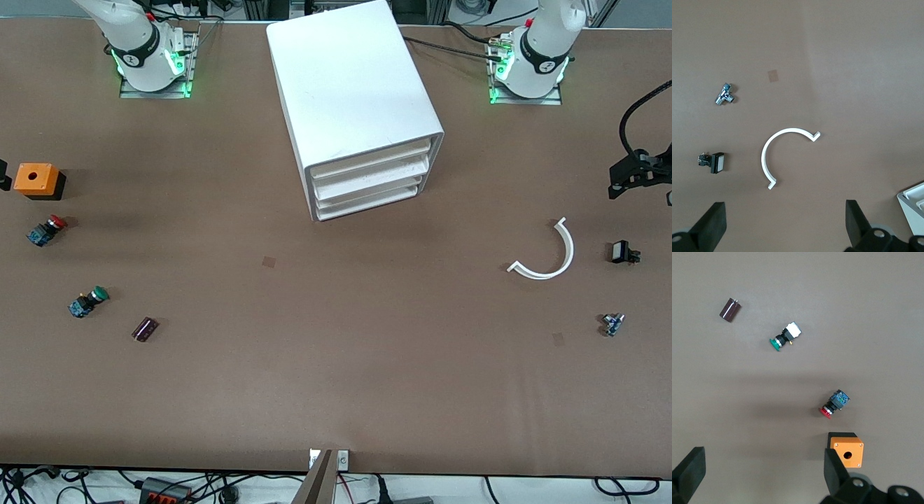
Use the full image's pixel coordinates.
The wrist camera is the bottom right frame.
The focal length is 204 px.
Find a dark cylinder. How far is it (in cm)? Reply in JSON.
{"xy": [730, 309], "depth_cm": 49.3}
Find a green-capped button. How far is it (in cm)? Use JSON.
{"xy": [785, 337], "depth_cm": 50.7}
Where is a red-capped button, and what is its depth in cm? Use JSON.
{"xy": [833, 404], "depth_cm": 54.4}
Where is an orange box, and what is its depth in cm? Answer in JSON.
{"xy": [847, 450], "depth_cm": 52.7}
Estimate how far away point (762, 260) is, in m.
0.493
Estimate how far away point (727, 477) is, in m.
0.604
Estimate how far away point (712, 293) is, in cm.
50.7
